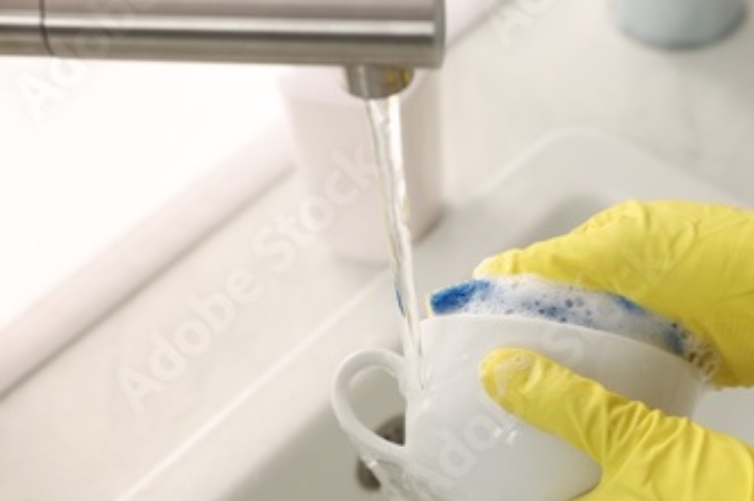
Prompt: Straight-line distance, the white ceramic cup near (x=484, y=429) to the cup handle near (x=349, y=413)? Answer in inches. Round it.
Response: 2 inches

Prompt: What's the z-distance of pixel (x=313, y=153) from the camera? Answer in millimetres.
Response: 910 millimetres

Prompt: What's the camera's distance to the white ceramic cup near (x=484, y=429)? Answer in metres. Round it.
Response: 0.75 metres

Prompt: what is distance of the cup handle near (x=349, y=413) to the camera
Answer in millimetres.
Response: 766 millimetres

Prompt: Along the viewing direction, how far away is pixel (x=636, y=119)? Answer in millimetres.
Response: 1024 millimetres

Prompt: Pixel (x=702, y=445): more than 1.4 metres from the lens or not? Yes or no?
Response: no

